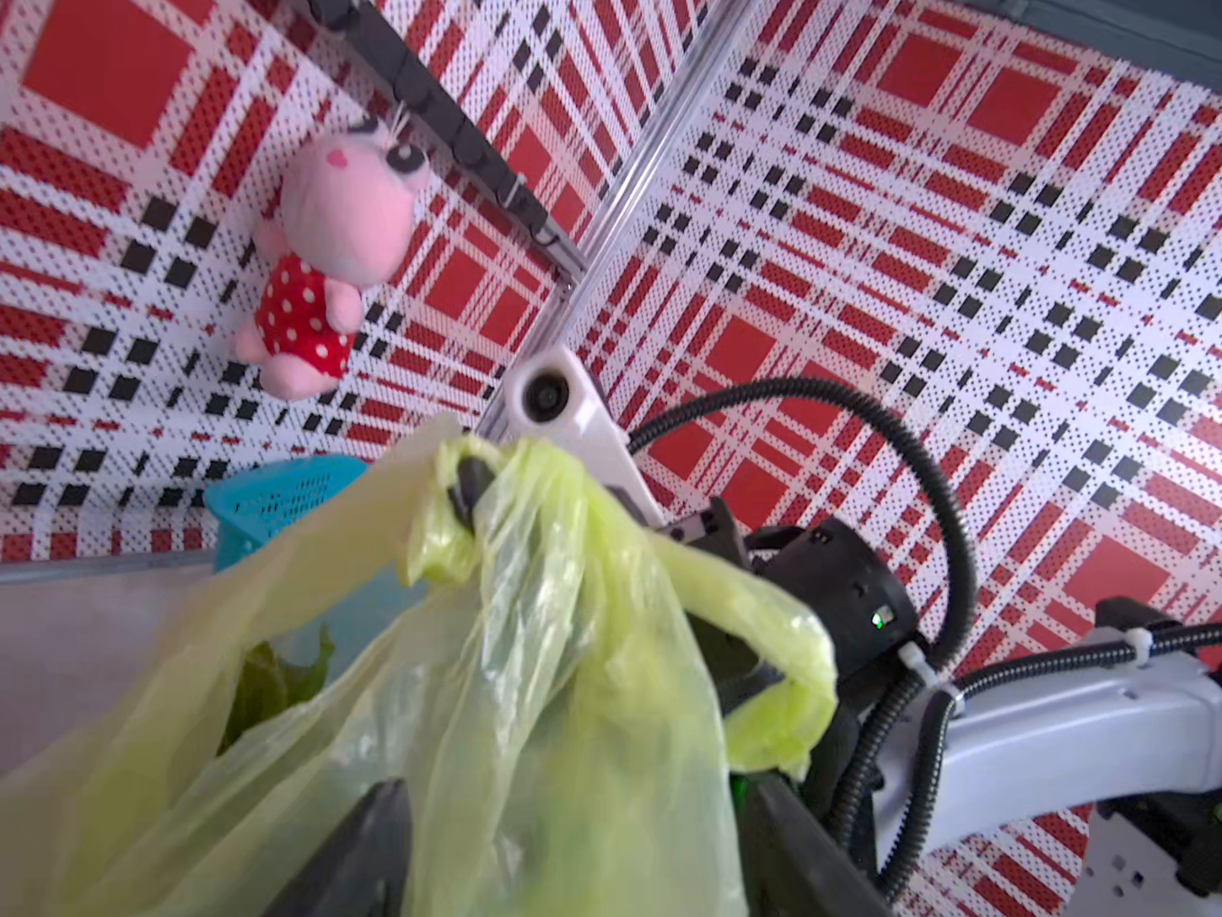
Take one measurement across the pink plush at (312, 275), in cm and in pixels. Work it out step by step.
Physical span ≈ 20.2 cm
Opposite edges: (259, 380), (388, 129)
Span in the image = √((388 - 259)² + (380 - 129)²) = 282 px
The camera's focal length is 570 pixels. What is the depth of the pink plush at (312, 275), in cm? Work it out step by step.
Depth = focal length × physical span / span in the image = 570 × 20.2 / 282 = 40.8 cm
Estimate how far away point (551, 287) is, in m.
0.816
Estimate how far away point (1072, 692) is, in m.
0.271
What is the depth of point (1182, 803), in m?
0.278
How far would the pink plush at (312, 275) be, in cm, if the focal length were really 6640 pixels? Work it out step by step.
Depth = focal length × physical span / span in the image = 6640 × 20.2 / 282 = 475.6 cm
